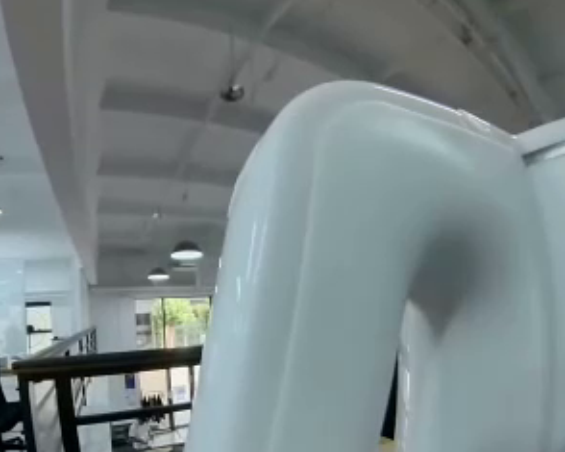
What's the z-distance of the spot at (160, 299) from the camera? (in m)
5.810 meters
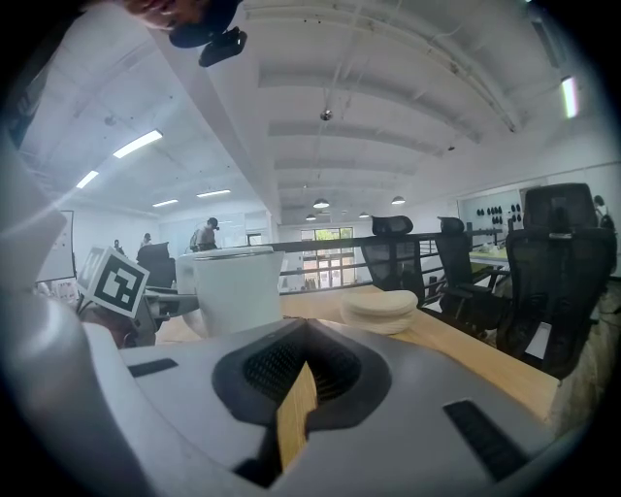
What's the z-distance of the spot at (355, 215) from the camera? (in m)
6.486 meters
